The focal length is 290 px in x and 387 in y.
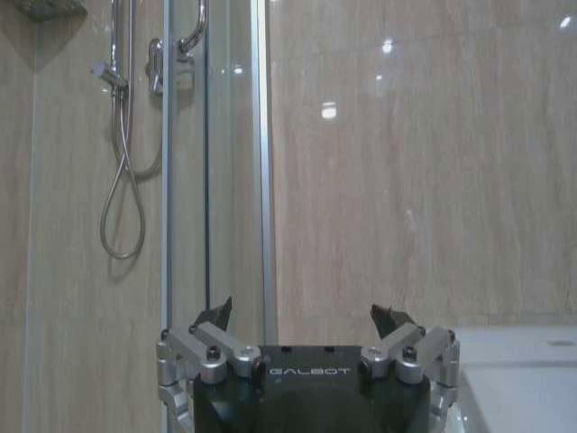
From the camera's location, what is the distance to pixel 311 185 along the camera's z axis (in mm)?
896

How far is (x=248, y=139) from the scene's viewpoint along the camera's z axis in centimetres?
85.2

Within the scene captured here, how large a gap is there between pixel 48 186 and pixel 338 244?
988mm

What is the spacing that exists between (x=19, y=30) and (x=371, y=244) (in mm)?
1300

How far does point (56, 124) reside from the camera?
3.365ft

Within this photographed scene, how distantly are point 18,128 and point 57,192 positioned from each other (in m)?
0.204

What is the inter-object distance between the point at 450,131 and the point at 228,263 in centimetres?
68.5

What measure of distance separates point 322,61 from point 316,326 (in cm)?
60.9

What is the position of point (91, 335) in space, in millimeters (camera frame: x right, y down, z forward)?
(-623, 278, 924)

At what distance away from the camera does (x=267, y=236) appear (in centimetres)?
85.5

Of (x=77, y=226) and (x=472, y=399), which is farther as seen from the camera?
(x=77, y=226)

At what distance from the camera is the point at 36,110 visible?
104.4cm

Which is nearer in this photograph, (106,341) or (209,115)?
(209,115)

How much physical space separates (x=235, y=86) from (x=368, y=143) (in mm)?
404

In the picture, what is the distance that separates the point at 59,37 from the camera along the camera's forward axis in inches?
41.82

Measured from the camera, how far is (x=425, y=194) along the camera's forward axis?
840 millimetres

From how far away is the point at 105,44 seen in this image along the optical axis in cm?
102.1

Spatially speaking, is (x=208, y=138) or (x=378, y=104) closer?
(x=208, y=138)

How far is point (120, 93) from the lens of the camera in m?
0.956

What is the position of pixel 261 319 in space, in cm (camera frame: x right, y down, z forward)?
(-7.5, 20.6, 79.5)

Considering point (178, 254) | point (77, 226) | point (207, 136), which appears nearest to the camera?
point (178, 254)

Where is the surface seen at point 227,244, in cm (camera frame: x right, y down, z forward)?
(-12.8, 4.2, 60.8)

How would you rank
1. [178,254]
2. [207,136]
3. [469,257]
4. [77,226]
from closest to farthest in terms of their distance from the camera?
[178,254] < [207,136] < [469,257] < [77,226]
